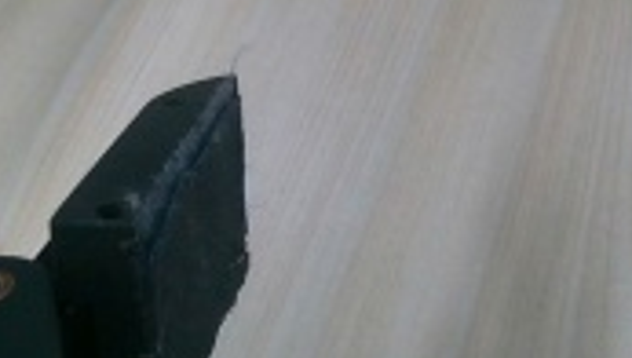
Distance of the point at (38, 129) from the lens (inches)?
9
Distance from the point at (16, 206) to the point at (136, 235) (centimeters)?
15
